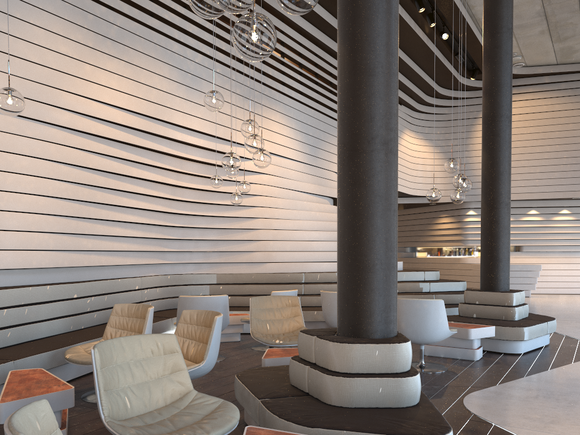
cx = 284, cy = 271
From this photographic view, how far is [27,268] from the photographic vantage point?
522cm

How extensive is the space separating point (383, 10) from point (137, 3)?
4040mm

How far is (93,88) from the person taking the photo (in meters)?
5.36

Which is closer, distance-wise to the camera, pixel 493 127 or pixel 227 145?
pixel 493 127

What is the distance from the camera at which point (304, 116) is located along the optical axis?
9.08 metres

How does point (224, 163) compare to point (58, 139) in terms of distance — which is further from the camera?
point (58, 139)

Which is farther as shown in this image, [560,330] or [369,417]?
[560,330]

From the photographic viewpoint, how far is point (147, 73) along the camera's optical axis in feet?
19.6

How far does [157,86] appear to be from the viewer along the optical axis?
611 cm

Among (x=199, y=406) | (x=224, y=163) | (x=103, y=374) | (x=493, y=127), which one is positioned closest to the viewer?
(x=103, y=374)

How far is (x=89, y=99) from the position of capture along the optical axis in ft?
17.5

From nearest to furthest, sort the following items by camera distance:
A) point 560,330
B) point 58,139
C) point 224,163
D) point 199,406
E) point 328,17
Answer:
point 199,406 < point 224,163 < point 58,139 < point 560,330 < point 328,17

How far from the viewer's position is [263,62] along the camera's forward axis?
320 inches

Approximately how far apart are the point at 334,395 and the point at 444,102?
1327 cm

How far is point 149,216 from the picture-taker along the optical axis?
6.63m

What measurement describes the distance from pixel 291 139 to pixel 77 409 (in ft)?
20.2

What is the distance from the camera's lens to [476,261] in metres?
15.1

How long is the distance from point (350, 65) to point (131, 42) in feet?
12.5

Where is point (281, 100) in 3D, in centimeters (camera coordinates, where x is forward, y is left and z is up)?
(843, 5, 289)

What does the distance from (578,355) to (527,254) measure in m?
9.83

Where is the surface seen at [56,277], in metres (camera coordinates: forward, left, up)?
(5.39, 2.45, -0.07)

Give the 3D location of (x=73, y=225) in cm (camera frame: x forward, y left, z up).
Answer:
(536, 227, 49)

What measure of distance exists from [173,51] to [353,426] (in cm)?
553
